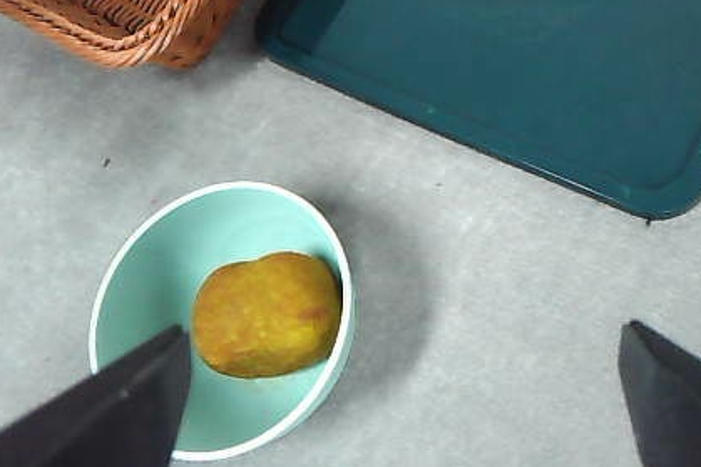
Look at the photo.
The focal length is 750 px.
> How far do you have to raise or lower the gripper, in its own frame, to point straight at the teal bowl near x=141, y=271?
10.1 cm down
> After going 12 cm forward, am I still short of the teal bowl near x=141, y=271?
yes
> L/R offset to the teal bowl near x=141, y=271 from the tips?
12.3 cm to the left
